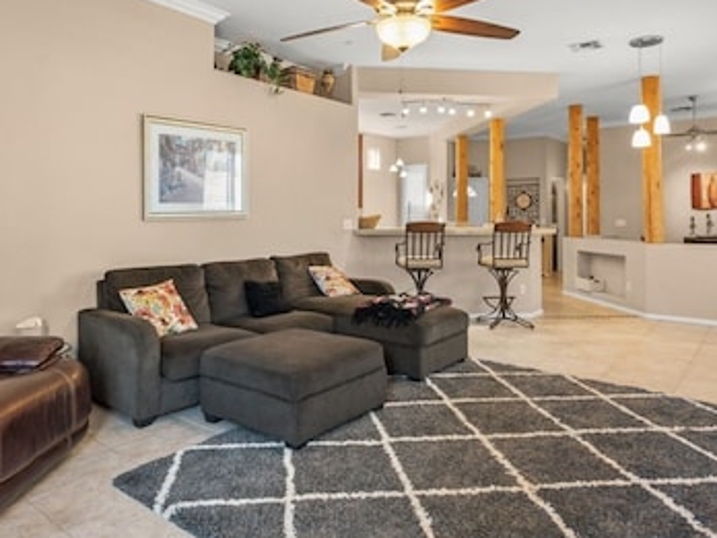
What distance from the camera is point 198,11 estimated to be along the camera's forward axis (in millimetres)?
4221

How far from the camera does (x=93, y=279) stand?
3.75 metres

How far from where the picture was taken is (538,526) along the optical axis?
2.22 m

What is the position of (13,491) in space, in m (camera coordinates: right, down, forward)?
(-1.45, 0.92, 2.22)

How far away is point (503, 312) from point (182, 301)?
381 cm

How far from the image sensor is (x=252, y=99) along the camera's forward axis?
15.7 ft

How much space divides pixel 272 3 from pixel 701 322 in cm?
577

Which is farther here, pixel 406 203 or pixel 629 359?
pixel 406 203

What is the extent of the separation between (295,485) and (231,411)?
71 cm

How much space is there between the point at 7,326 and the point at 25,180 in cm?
93

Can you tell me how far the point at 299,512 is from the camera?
2286 mm

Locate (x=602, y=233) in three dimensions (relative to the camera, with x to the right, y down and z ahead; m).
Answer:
(4.62, -0.71, 10.55)

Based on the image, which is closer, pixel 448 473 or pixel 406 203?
pixel 448 473

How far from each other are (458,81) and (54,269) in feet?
15.7

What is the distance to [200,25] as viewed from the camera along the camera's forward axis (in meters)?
4.30

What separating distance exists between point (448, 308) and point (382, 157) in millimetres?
7144

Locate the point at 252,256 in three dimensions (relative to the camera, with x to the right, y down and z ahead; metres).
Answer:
(-1.00, -0.13, 4.94)

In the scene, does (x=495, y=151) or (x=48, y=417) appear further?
(x=495, y=151)

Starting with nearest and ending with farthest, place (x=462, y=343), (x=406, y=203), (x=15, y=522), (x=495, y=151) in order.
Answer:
(x=15, y=522) → (x=462, y=343) → (x=495, y=151) → (x=406, y=203)

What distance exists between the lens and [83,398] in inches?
107

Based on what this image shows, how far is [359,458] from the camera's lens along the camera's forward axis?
2771mm

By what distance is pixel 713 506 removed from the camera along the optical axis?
2.40 m

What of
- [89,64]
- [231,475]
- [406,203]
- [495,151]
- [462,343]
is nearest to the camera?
[231,475]
